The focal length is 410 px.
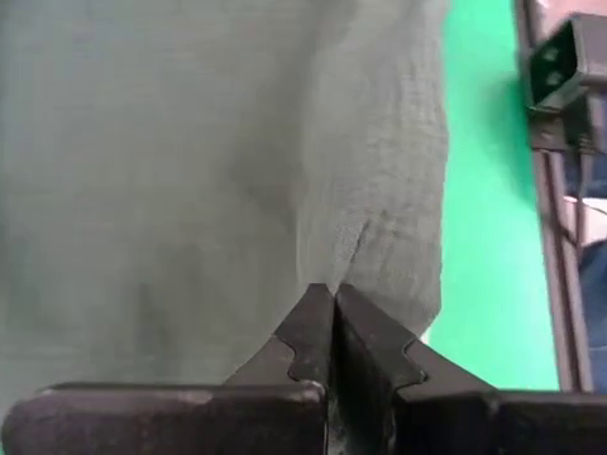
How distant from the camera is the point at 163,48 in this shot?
9.90 inches

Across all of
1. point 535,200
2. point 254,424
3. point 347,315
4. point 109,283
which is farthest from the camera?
point 535,200

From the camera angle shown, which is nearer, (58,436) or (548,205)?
(58,436)

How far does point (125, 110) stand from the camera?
0.771ft

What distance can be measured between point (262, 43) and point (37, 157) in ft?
0.490

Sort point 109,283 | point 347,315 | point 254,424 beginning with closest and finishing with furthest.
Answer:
point 254,424, point 347,315, point 109,283

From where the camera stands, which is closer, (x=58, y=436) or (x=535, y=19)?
(x=58, y=436)

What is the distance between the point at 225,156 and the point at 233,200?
1.09 inches

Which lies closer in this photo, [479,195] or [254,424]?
[254,424]

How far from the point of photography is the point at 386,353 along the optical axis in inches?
2.65

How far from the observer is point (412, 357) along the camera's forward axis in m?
0.066

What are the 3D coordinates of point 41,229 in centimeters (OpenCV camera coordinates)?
(-14.0, 0.1, 20.9)

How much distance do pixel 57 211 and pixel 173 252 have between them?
66 millimetres

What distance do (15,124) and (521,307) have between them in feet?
1.021

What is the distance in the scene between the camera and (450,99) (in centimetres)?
29.0

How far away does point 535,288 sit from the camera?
0.840 feet

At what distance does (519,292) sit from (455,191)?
0.237 ft

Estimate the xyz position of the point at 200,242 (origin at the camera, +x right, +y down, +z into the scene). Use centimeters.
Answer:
(-5.7, 0.8, 22.3)

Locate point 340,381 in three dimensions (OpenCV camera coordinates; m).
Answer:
(0.008, 0.033, 0.087)

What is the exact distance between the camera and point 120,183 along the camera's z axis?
224 millimetres

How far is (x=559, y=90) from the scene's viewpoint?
0.260 metres

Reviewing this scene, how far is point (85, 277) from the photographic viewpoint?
209 millimetres

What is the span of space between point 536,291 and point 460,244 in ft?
0.173
